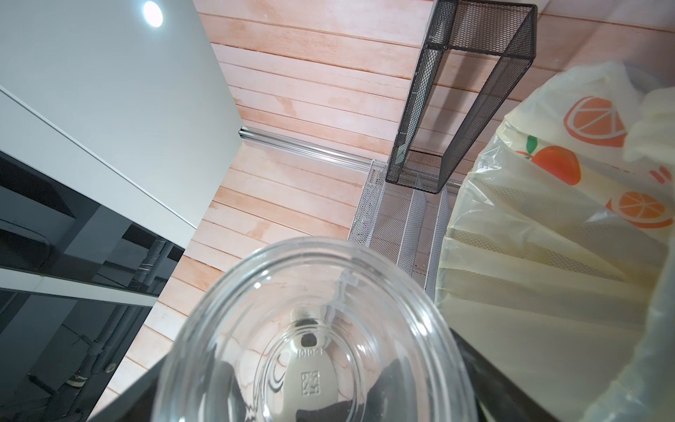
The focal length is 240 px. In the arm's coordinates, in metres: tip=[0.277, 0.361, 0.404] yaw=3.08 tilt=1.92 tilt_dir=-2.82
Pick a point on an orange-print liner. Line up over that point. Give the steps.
Orange-print liner: at (547, 256)
Going straight down, the gripper lands at: (325, 342)
Error right in the picture: about 0.217 m
Error up in the picture: about 0.138 m
Picture right, in the arm's axes = (cos(yaw), sin(yaw)) = (cos(3.08), sin(3.08)) = (-0.998, 0.062)
Picture up, in the arm's axes = (-sin(yaw), cos(yaw)) = (-0.062, -0.998)
Move = error right * picture right + error up * picture up = 0.217 * (-0.998, 0.062) + 0.138 * (-0.062, -0.998) = (-0.225, -0.124) m
Goal = tip + move = (0.277, 0.361) + (-0.225, -0.124) = (0.052, 0.237) m
Length of the move = sqrt((-0.225)^2 + (-0.124)^2) = 0.257 m
Lined up before moving (within 0.02 m)? 0.257 >= 0.02, so no
